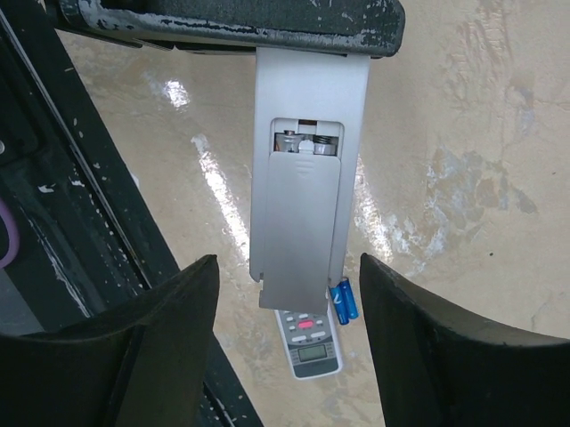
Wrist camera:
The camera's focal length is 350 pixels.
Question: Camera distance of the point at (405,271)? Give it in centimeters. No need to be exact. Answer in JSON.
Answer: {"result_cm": 34}

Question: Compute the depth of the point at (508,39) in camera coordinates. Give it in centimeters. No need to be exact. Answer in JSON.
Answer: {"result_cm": 29}

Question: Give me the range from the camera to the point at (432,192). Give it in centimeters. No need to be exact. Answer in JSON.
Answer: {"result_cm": 32}

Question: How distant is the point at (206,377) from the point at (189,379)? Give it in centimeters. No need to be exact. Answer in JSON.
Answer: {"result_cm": 30}

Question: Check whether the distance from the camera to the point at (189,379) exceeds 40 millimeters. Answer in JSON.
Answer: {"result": true}

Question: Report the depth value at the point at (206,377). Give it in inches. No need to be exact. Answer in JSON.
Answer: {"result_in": 15}

